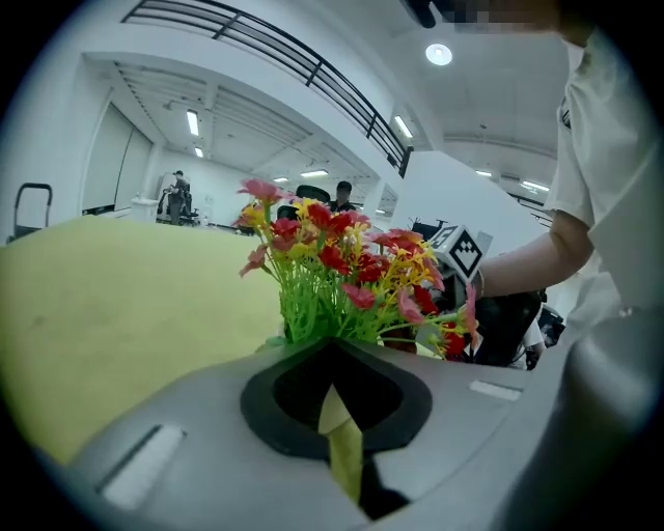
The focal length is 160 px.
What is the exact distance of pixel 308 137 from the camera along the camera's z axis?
8.738 feet

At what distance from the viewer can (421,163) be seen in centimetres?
336.7

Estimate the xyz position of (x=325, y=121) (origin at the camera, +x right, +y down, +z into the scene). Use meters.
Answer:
(-0.094, -2.154, 1.918)

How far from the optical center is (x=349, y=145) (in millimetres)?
2348

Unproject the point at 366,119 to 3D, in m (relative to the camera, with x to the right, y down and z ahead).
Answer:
(0.726, -2.944, 2.522)

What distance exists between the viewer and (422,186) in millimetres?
3328

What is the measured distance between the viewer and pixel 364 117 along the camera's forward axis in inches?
97.66

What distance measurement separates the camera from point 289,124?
7.724 feet

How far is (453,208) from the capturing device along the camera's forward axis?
2.79 metres

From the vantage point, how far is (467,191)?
2610mm

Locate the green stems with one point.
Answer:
(312, 312)
